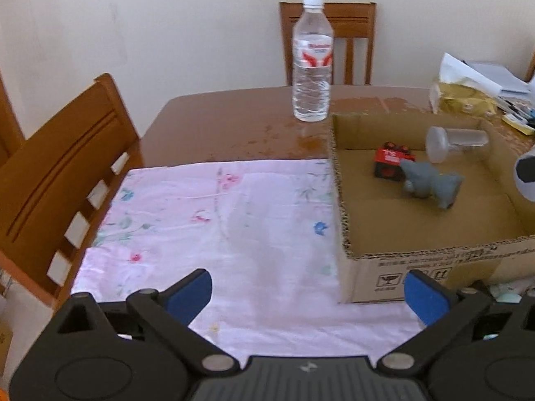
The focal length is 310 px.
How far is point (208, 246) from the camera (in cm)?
32.6
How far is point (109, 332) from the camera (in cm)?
6.3
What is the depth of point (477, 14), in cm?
107.3
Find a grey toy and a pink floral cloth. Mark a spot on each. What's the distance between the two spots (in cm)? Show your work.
Grey toy: at (424, 180), depth ≈ 33.2 cm
Pink floral cloth: at (255, 223), depth ≈ 35.3 cm
Offset across the image ≈ 20.1 cm
Depth offset = 35.3 - 33.2 = 2.1 cm
Straight-line distance = √(offset across the image² + depth offset²) = √(20.1² + 2.1²) = 20.2 cm
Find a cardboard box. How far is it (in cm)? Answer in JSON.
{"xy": [468, 238], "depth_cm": 31.4}
